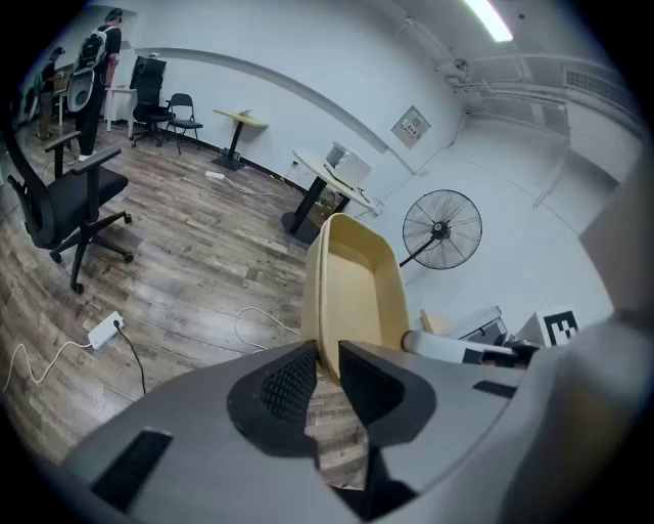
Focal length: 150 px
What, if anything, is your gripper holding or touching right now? It seems to be gripping the edge of a beige bin.
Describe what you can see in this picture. A wide-angle view from a gripper shows a beige bin in front of it in a white-walled room with chairs, small tables, a large fan and people standing in the background.
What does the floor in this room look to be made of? The floor seems to be made of wood or wood-look planks.
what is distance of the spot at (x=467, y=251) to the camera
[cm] 106.9
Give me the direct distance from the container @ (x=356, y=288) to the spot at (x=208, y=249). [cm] 125.2
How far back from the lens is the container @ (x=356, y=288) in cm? 16.9
